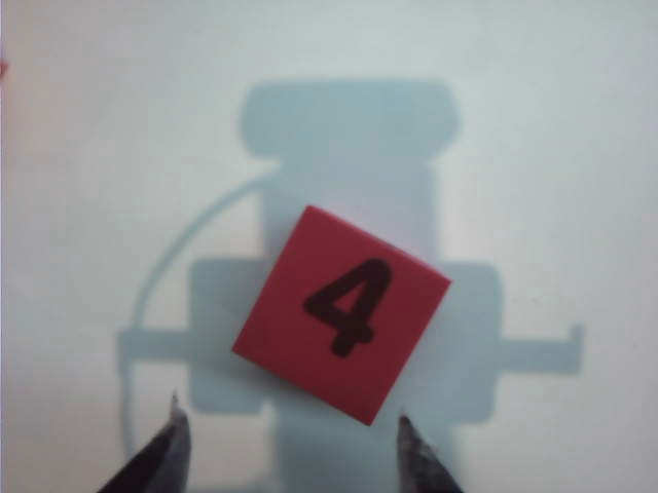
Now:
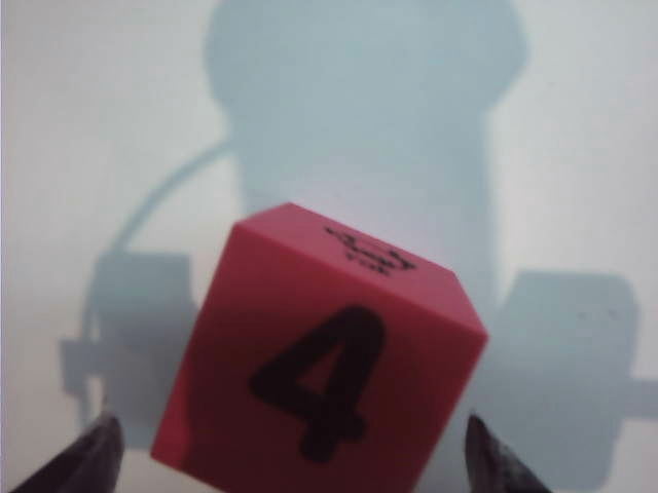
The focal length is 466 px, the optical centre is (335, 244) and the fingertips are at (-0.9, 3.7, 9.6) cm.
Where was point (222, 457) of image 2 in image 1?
[280, 352]
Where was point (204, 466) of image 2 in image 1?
[269, 357]
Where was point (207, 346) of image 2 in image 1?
[279, 280]
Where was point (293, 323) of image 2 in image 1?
[335, 267]
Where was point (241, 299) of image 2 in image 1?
[304, 252]
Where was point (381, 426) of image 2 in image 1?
[383, 335]
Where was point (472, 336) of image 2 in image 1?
[442, 281]
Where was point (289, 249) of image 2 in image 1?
[338, 222]
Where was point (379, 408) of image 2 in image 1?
[383, 323]
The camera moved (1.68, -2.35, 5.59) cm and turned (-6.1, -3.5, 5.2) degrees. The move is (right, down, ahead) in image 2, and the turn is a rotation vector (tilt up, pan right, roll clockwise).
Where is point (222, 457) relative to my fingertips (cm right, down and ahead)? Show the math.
Same point in image 1: (280, 352)
Lens distortion: small
With the camera's turn undone = (280, 352) rotated by (6.1, 3.5, -5.2) degrees = (317, 304)
Disparity in y = 304 − 457 = -153 px
Pixels from centre = 304 − 244 = 60 px
Depth = (focal length × move down − pixels from centre × move ahead) ÷ disparity = (466 × (-2.35) − 60 × 5.59) ÷ (-153) = (-1095.1 − 335.4) ÷ (-153) = -1430.5 ÷ (-153) = 9.3 cm
Right of the camera = (x − centre x) × depth ÷ focal length = (222 − 335) × 9.3 ÷ 466 = -2.3 cm
Down from the camera = (y − centre y) × depth ÷ focal length = (457 − 244) × 9.3 ÷ 466 = 4.3 cm
Offset = (right, down, depth) − fingertips = (-2.3, 4.3, 9.3) − (-0.9, 3.7, 9.6) = (-1.4, 0.6, -0.3) cm
Would the fingertips close on that exact spot? yes
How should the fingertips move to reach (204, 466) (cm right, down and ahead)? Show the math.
Same point in image 1: (269, 357)
Lens distortion: small
With the camera's turn undone = (269, 357) rotated by (6.1, 3.5, -5.2) degrees = (307, 309)
Disparity in y = 309 − 466 = -157 px
Pixels from centre = 309 − 244 = 65 px
Depth = (focal length × move down − pixels from centre × move ahead) ÷ disparity = (466 × (-2.35) − 65 × 5.59) ÷ (-157) = (-1095.1 − 363.35) ÷ (-157) = -1458.45 ÷ (-157) = 9.3 cm
Right of the camera = (x − centre x) × depth ÷ focal length = (204 − 335) × 9.3 ÷ 466 = -2.6 cm
Down from the camera = (y − centre y) × depth ÷ focal length = (466 − 244) × 9.3 ÷ 466 = 4.4 cm
Offset = (right, down, depth) − fingertips = (-2.6, 4.4, 9.3) − (-0.9, 3.7, 9.6) = (-1.7, 0.7, -0.3) cm
Would the fingertips close on that exact spot? yes
